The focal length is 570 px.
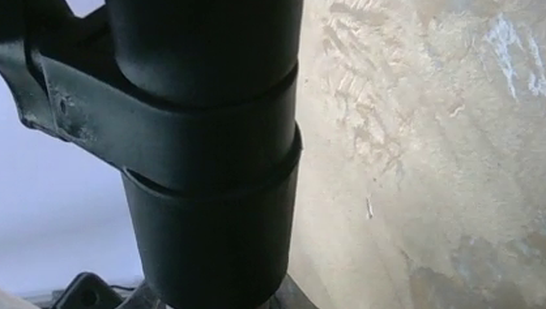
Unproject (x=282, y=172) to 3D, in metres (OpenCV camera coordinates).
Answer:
(0.001, 0.003, 0.078)

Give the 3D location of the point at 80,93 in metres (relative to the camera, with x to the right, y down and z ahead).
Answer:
(-0.026, -0.008, 0.076)

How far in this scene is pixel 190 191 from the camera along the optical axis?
2.93 inches

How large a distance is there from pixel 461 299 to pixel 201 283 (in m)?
0.103

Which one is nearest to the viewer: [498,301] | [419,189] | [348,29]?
[498,301]

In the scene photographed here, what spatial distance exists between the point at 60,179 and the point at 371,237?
62.6 centimetres

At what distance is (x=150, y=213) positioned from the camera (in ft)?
0.258

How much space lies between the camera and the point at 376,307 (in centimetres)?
20.9

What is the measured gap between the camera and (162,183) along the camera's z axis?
2.95 inches

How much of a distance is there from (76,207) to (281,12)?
30.43 inches

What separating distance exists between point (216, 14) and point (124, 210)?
78.5 cm

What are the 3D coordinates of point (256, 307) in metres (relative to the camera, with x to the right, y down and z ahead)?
(-0.003, 0.025, 0.092)

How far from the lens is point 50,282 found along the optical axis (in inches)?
32.63

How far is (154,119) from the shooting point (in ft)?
0.223

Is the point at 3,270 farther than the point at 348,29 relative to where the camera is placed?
Yes

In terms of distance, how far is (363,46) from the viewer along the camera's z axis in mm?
205

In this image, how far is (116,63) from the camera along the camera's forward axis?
0.071 meters

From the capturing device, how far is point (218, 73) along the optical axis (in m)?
0.064

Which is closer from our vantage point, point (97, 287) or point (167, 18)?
point (167, 18)

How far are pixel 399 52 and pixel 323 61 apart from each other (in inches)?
2.22

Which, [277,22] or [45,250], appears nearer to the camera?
[277,22]

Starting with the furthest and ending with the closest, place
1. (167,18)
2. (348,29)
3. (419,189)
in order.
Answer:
(348,29), (419,189), (167,18)

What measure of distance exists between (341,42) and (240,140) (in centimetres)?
15.8
